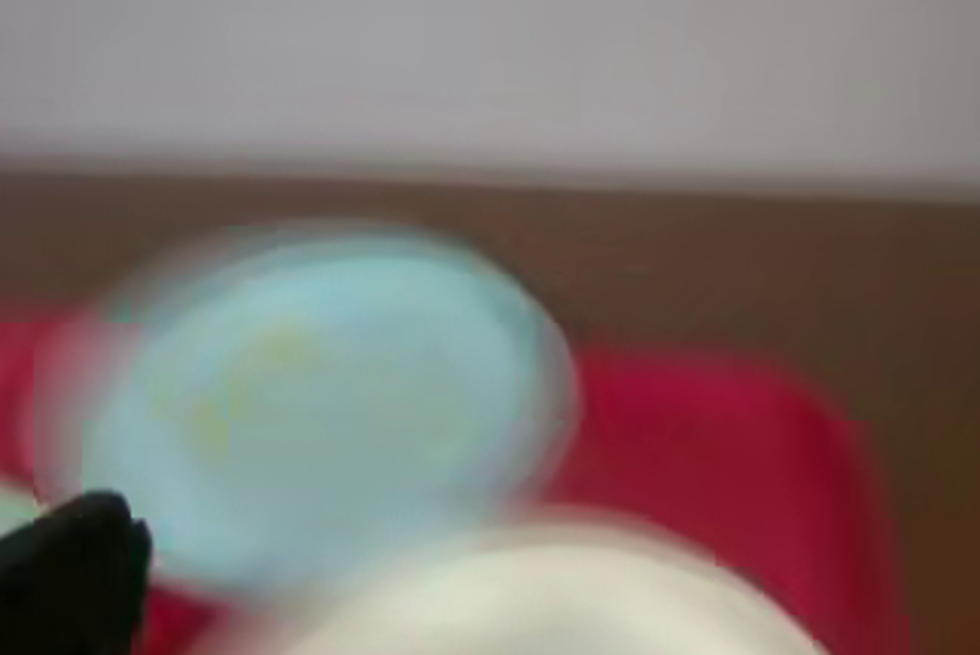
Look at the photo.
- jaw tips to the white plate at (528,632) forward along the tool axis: 15 cm
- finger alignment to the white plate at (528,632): left by 3 cm, down by 18 cm
